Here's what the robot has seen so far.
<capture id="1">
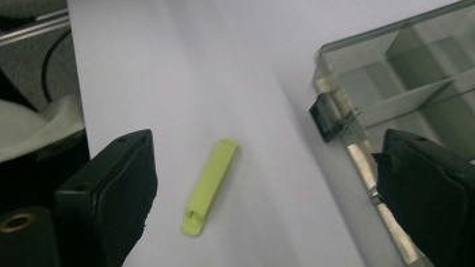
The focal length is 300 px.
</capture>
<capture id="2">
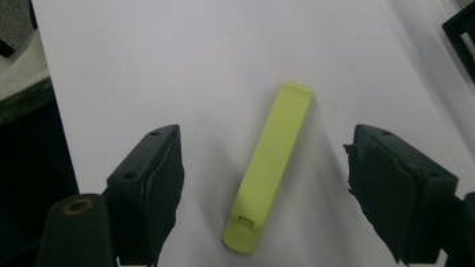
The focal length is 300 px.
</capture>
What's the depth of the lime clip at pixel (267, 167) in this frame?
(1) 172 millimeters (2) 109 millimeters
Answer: 2
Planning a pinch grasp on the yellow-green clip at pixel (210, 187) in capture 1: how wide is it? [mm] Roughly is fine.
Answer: 14 millimeters
